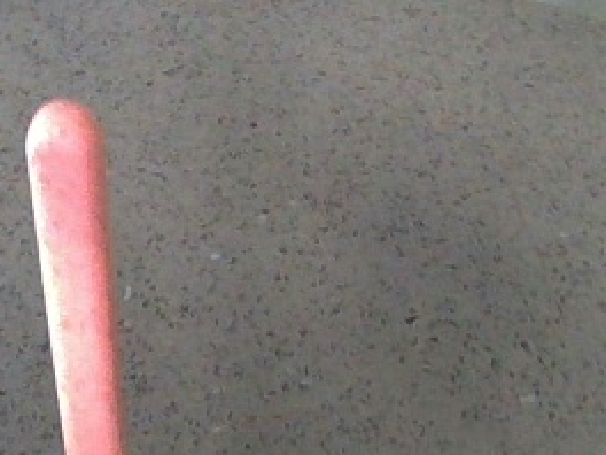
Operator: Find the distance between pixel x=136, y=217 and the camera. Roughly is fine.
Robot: about 34 cm
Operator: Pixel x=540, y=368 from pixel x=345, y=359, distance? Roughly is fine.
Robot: about 7 cm
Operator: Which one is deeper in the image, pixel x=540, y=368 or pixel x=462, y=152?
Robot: pixel x=462, y=152
